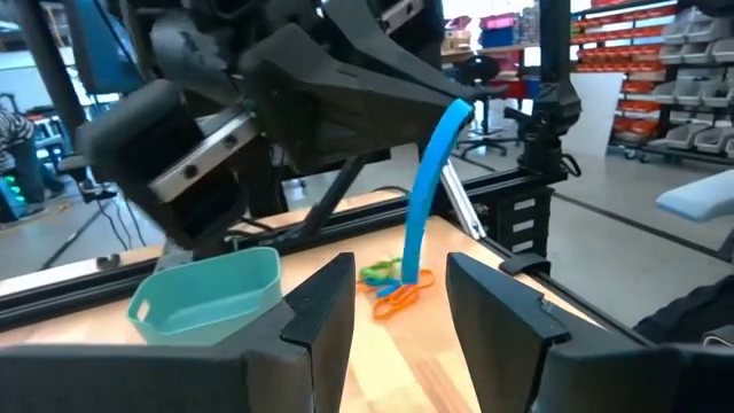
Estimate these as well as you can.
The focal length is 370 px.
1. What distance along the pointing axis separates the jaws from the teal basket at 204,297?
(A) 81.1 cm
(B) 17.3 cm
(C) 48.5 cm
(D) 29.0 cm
(D) 29.0 cm
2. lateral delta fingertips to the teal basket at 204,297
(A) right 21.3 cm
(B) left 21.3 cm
(B) left 21.3 cm
